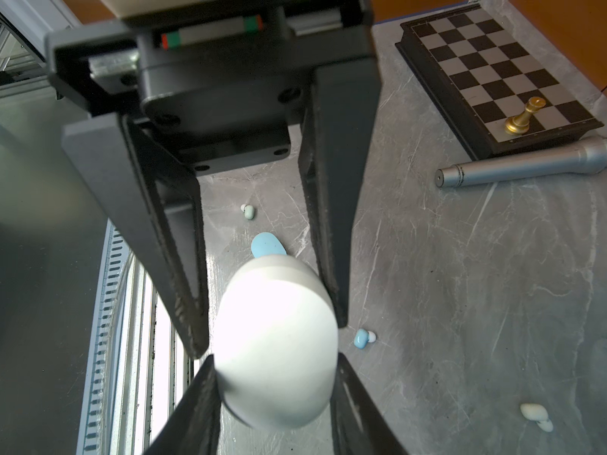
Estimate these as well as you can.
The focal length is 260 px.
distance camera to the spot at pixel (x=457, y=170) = 0.389 meters
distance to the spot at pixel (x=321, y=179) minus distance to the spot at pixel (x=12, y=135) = -0.404 meters
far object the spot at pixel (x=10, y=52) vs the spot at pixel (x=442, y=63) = the spot at pixel (x=10, y=52)
